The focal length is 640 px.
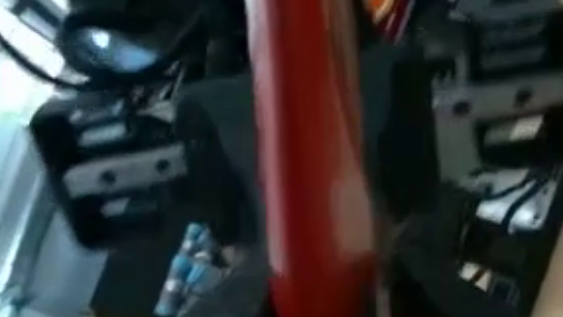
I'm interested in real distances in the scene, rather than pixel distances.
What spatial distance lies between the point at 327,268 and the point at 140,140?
0.150 meters

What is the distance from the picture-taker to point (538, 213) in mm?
659

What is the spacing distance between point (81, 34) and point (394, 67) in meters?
0.149

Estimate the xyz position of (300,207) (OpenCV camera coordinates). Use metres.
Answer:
(0.002, 0.006, 0.081)

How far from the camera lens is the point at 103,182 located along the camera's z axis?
21.8 cm

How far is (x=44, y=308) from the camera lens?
464.4cm

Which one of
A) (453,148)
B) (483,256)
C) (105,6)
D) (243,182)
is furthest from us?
(483,256)

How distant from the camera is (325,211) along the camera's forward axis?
8.1cm

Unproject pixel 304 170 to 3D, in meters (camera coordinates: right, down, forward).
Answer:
(0.003, 0.002, 0.080)

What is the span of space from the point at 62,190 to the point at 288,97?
15.9cm

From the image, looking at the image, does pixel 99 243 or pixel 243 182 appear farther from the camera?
pixel 99 243

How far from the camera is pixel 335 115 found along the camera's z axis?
81 millimetres

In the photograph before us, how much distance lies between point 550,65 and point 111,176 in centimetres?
15.0

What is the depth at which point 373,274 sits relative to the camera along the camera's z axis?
0.087 meters

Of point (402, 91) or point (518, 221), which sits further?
point (518, 221)

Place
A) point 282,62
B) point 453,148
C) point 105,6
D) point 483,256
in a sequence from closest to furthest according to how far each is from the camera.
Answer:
point 282,62, point 453,148, point 105,6, point 483,256

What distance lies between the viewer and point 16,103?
4.202 m

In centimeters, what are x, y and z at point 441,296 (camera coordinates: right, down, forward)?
(2.1, 1.8, 8.5)

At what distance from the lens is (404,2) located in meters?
3.062

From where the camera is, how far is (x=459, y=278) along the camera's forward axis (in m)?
0.092

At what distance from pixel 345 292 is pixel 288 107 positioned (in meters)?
0.025
